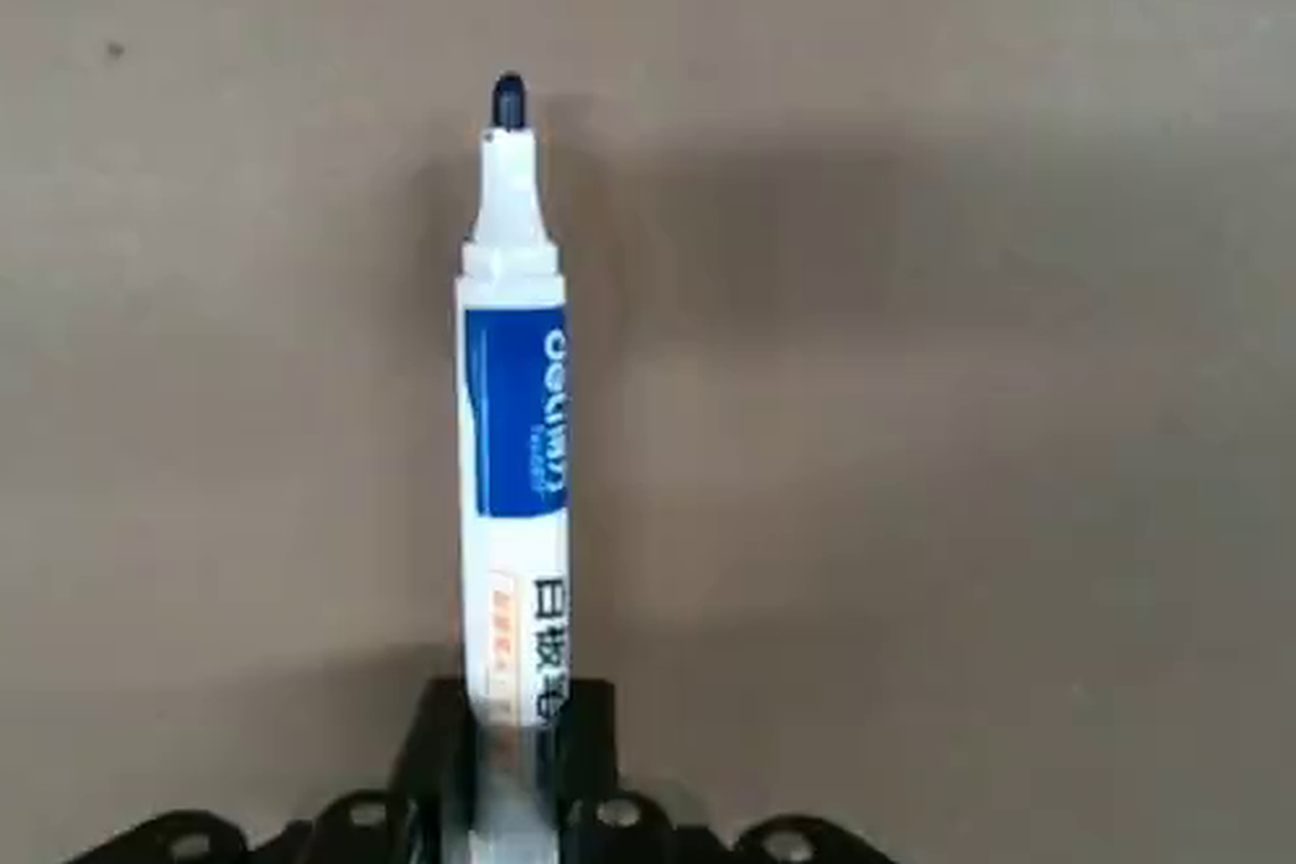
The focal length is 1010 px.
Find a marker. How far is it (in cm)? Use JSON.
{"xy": [511, 290], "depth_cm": 12.9}
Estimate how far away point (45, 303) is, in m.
0.156
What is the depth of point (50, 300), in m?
0.156
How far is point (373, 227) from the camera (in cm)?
15.4
